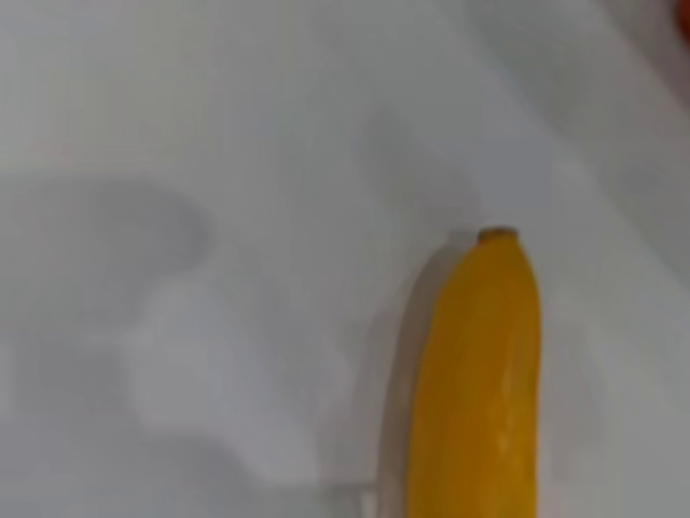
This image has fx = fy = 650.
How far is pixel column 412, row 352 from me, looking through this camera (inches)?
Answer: 10.5 in, roughly.
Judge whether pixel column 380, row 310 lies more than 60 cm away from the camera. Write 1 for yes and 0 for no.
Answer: 0
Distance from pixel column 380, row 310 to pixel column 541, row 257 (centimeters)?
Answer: 8.5 cm or so.
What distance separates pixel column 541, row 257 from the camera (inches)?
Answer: Close to 11.8 in.
